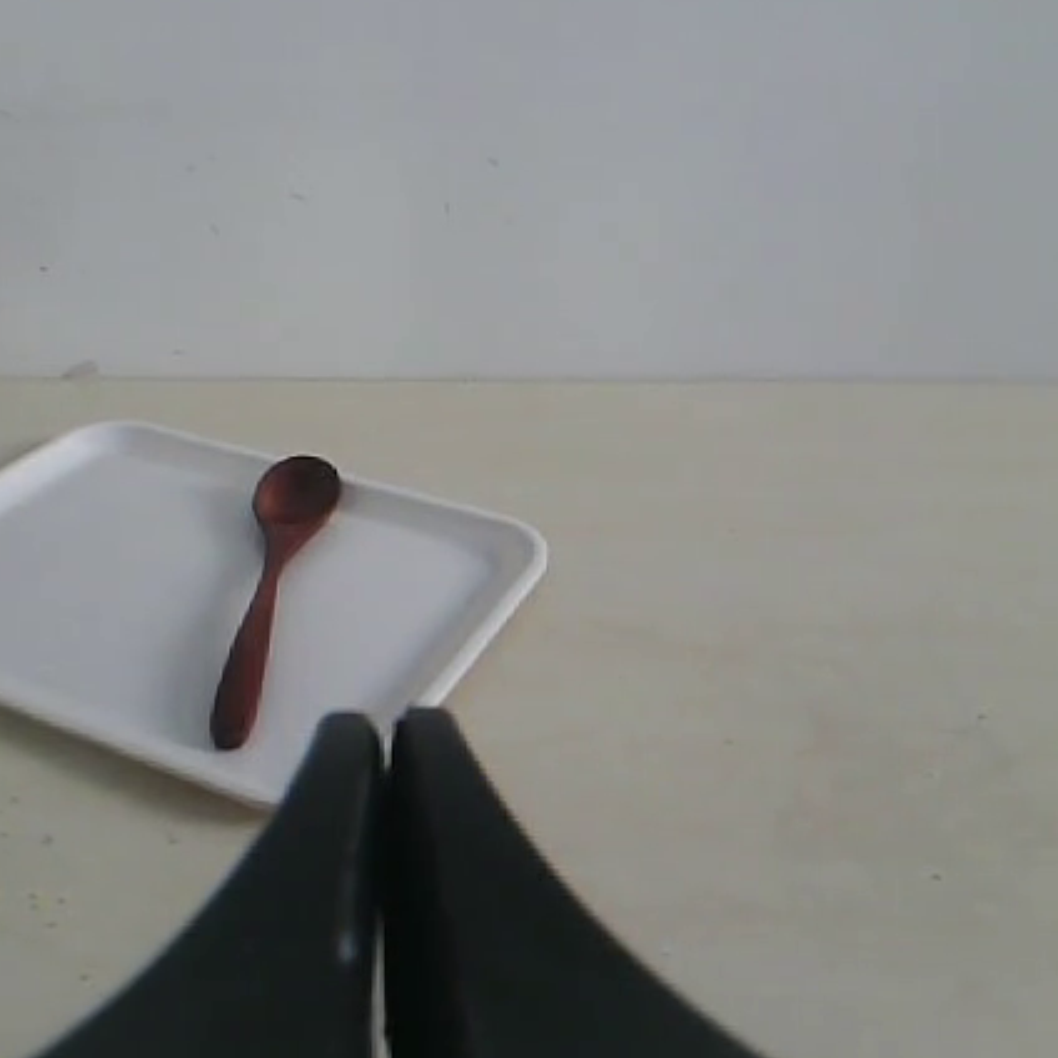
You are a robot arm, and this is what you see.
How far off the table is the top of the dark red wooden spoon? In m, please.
0.016m
